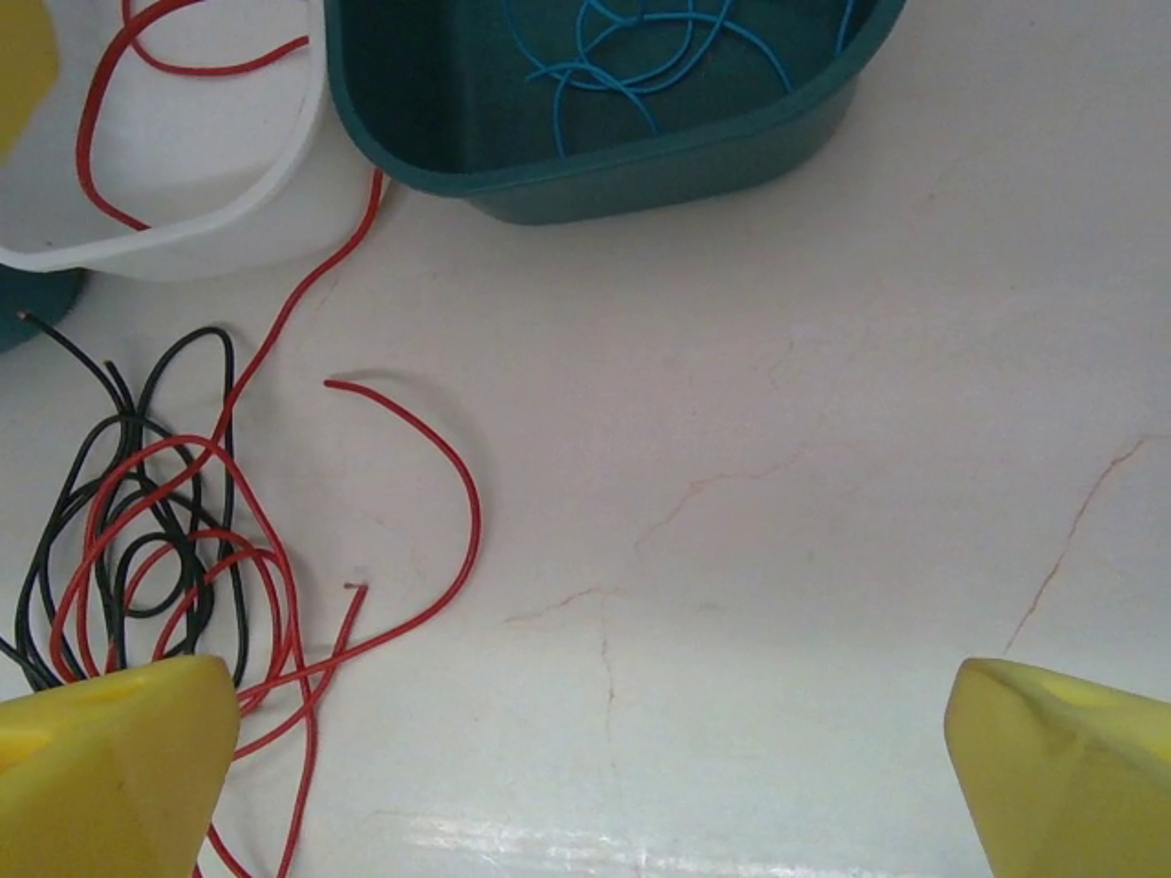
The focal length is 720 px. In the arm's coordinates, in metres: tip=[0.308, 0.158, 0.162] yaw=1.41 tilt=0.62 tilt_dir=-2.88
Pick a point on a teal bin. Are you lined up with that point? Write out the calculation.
Teal bin: pixel (436, 101)
Spot straight below the gripper: (716, 582)
Error right in the picture ≈ -0.096 m
Error up in the picture ≈ 0.171 m
Picture right, in the arm's axes = (cos(yaw), sin(yaw)) = (cos(1.41), sin(1.41)) = (0.160, 0.987)
Picture up, in the arm's axes = (-sin(yaw), cos(yaw)) = (-0.987, 0.160)
Move = error right × picture right + error up × picture up = -0.096 × (0.160, 0.987) + 0.171 × (-0.987, 0.160) = (-0.184, -0.067) m
New position = tip + move = (0.308, 0.158) + (-0.184, -0.067) = (0.124, 0.091) m
Length of the move = √((-0.184)² + (-0.067)²) = 0.196 m
Lined up (within 0.02 m)? 0.196 ≥ 0.02, so no
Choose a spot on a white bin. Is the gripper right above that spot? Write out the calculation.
White bin: pixel (242, 169)
Spot straight below the gripper: (716, 582)
Error right in the picture ≈ -0.194 m
Error up in the picture ≈ 0.165 m
Picture right, in the arm's axes = (cos(yaw), sin(yaw)) = (cos(1.41), sin(1.41)) = (0.160, 0.987)
Picture up, in the arm's axes = (-sin(yaw), cos(yaw)) = (-0.987, 0.160)
Move = error right × picture right + error up × picture up = -0.194 × (0.160, 0.987) + 0.165 × (-0.987, 0.160) = (-0.194, -0.165) m
New position = tip + move = (0.308, 0.158) + (-0.194, -0.165) = (0.114, -0.007) m
Length of the move = √((-0.194)² + (-0.165)²) = 0.255 m
Lined up (within 0.02 m)? 0.255 ≥ 0.02, so no
